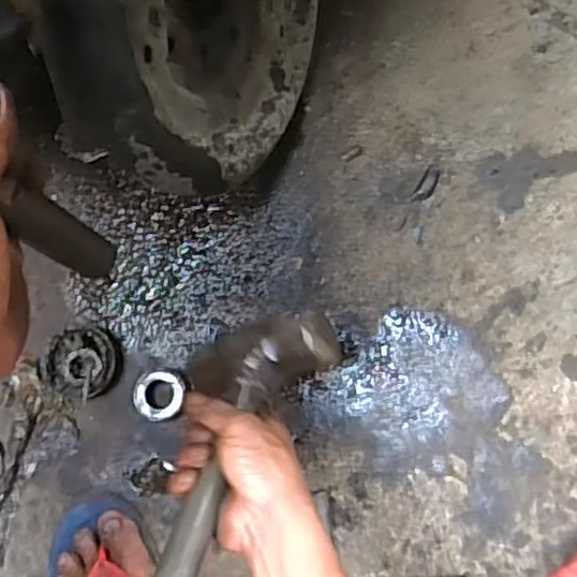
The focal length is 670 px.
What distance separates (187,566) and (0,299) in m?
0.223

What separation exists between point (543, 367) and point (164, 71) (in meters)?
0.431

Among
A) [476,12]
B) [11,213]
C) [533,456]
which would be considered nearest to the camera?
[11,213]

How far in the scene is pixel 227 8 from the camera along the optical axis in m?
0.605

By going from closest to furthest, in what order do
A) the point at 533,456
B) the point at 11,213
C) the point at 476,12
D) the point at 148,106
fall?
the point at 11,213 < the point at 148,106 < the point at 533,456 < the point at 476,12

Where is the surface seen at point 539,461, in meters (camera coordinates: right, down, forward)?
(0.238, 0.164, 0.616)

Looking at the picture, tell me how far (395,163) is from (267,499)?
37.7 centimetres

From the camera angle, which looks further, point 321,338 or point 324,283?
point 324,283

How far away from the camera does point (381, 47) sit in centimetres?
70.2

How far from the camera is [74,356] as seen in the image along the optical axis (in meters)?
0.673

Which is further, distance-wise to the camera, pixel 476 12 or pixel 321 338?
pixel 476 12

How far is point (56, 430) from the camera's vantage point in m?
0.699

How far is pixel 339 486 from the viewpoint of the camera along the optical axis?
0.649 m

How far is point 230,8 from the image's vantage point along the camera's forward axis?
606mm

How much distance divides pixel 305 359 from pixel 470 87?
1.150ft

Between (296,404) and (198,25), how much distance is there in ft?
1.178

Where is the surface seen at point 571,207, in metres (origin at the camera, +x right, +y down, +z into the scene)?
(0.281, -0.081, 0.641)

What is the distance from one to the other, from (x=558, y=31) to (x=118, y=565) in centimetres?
68.0

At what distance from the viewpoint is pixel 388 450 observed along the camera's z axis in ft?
2.118

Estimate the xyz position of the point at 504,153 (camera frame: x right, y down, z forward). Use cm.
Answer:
(21.9, -13.7, 65.8)

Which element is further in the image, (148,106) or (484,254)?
(484,254)

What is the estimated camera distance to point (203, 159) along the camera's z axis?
0.559 metres

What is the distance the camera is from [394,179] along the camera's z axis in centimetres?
67.7
